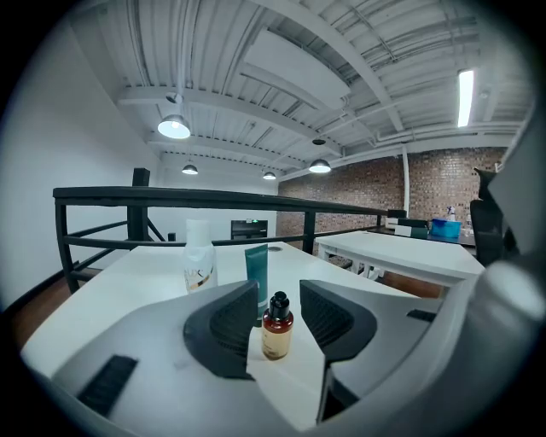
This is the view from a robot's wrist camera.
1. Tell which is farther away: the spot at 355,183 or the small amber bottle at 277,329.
the spot at 355,183
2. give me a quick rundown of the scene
A gripper is reaching over a white table with a few toiletry-style bottles and a tube on it. Behind it there's a black railing, another white table with items near it, and a brick wall. The ceiling is white with exposed beams and hanging lamps.
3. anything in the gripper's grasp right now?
No, the jaws are open and a small bottle stands between them without clearly being gripped.
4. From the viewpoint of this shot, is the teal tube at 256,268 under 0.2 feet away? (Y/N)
N
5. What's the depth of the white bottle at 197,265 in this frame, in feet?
0.4 feet
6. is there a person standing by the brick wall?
No, nobody is visible by the brick wall.
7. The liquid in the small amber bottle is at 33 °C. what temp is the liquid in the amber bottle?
33 °C
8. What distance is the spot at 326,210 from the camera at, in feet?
2.9 feet
